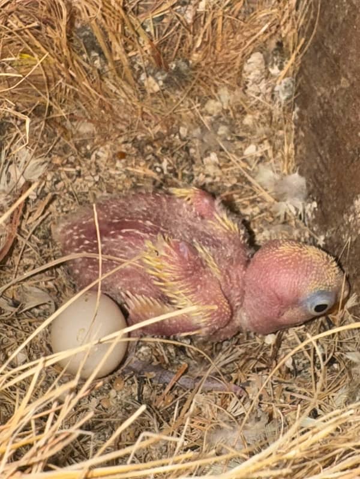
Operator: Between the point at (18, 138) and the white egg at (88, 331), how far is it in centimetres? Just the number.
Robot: 6.3
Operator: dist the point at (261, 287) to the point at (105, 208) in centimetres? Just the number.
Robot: 4.0
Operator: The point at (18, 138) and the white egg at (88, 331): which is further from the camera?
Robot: point at (18, 138)
